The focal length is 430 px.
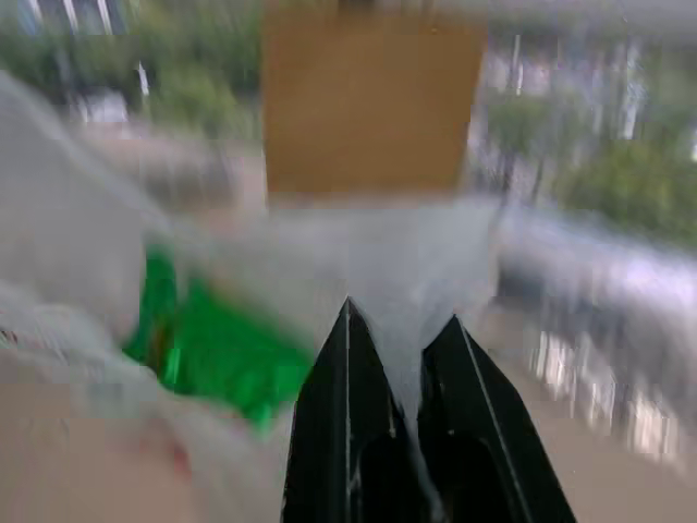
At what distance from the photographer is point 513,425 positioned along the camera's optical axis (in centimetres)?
6.2

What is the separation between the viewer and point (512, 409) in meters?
0.064

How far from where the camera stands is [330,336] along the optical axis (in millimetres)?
73

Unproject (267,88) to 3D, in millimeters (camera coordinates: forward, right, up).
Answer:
(395, -70, 160)

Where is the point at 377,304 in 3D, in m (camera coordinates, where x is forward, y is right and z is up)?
(0.080, 0.006, -0.008)

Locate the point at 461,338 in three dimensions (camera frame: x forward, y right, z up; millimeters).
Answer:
(72, 20, -13)

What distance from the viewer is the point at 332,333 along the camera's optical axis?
0.241 ft

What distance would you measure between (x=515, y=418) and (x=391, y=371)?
0.065 ft

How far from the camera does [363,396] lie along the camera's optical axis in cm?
6.2

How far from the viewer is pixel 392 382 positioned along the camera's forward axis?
7.0 cm

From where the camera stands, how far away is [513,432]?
6.1cm

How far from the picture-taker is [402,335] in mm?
75

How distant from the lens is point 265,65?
0.386m
